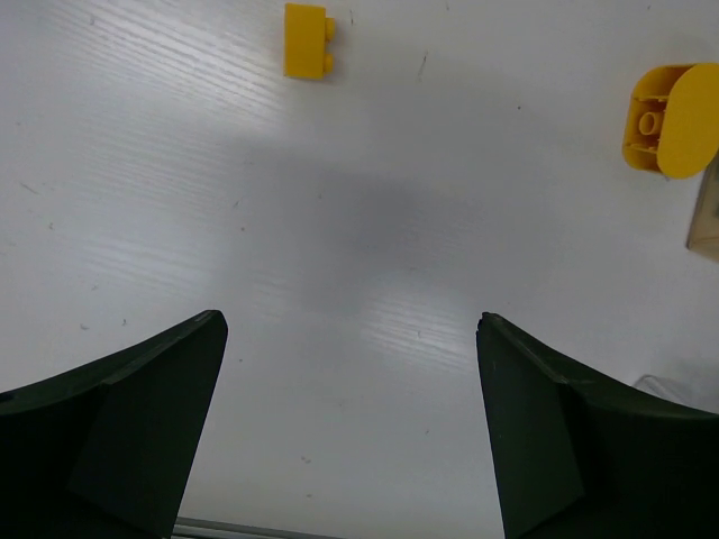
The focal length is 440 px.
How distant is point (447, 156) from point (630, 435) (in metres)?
0.232

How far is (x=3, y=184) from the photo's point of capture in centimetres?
24.4

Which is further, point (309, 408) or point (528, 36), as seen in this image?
point (309, 408)

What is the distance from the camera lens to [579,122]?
0.271 meters

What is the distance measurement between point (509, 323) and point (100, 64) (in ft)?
0.783

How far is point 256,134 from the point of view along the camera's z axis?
0.251 metres

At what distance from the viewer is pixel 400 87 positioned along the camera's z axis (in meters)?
0.250

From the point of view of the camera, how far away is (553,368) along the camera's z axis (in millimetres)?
93

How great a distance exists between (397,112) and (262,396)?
215mm

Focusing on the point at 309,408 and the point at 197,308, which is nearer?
the point at 197,308

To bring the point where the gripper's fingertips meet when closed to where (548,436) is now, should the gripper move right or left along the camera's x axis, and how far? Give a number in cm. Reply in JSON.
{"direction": "right", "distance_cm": 4.2}

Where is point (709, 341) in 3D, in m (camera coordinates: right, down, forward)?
(0.284, 0.055, 0.354)

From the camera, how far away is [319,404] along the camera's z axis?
1.083 feet

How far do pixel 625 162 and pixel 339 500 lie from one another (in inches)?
13.28

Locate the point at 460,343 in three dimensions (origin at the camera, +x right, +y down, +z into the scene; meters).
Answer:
(0.074, 0.051, 0.324)

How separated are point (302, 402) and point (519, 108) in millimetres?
247

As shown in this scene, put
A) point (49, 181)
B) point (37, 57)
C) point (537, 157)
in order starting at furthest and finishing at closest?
point (537, 157), point (49, 181), point (37, 57)

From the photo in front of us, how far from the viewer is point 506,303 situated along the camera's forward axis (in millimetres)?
316

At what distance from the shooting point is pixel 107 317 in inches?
11.11

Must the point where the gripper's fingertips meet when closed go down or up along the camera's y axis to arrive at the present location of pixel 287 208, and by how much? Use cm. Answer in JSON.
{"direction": "up", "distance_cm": 5.6}

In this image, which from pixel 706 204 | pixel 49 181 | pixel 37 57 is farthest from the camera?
pixel 706 204

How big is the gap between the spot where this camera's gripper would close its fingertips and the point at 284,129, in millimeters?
147

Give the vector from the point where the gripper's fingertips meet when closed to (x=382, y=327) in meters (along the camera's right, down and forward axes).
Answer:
(0.022, 0.021, 0.161)

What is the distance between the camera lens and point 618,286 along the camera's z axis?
1.056ft

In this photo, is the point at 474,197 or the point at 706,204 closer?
the point at 474,197

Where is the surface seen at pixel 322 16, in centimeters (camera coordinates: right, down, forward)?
(-1.7, -12.1, 20.5)

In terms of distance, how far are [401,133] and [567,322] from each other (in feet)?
0.625
